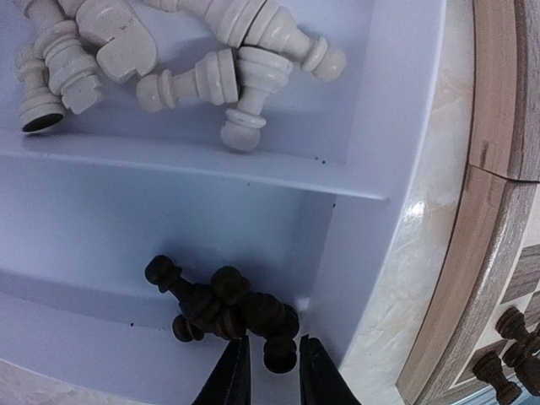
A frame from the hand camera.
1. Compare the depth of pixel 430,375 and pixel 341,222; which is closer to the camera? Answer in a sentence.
It's pixel 341,222.
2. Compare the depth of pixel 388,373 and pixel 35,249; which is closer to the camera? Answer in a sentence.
It's pixel 35,249.
